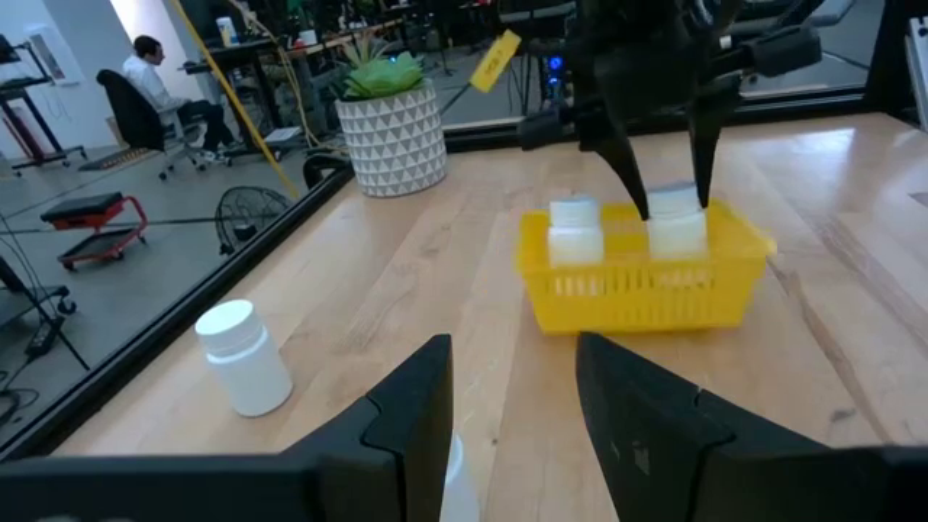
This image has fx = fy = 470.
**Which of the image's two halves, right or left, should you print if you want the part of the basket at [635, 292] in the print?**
right

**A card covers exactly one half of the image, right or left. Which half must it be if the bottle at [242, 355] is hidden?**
left

